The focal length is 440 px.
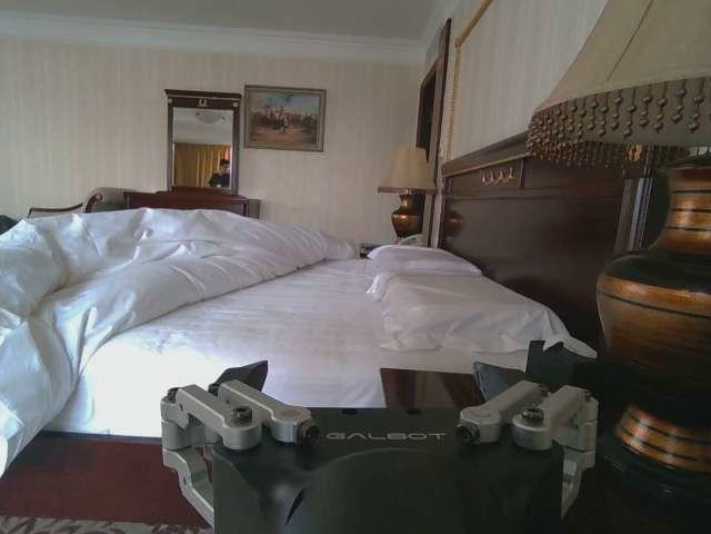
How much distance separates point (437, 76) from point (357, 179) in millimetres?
1340

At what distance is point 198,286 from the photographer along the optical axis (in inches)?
50.99

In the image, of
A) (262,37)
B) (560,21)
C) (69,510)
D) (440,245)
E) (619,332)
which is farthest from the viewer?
(262,37)

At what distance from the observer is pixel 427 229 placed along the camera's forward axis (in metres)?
3.263

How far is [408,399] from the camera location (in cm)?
71.7

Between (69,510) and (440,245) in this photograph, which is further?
(440,245)

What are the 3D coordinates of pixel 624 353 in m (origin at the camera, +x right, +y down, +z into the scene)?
(0.321, 0.096, 0.505)

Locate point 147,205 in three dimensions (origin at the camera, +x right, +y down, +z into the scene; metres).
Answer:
(-1.821, -0.588, 3.896)

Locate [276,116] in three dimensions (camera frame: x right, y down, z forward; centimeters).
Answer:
(-71.5, -149.6, 420.7)

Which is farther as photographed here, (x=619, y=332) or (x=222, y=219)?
(x=222, y=219)

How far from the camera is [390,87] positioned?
13.668 ft

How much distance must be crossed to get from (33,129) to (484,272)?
4608mm

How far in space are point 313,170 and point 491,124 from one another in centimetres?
255.7

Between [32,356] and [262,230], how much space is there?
97.7 centimetres

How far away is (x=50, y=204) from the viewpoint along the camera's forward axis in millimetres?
4353

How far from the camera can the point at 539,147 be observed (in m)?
0.566

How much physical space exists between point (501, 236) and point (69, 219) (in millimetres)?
1420

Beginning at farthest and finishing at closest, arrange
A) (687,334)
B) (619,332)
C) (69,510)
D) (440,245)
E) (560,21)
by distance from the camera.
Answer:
(440,245) → (560,21) → (69,510) → (619,332) → (687,334)

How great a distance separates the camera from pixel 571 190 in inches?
45.45

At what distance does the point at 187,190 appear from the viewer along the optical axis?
14.099 ft

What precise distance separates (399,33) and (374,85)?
486 millimetres

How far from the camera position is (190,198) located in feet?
12.829

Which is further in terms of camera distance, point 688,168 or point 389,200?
point 389,200
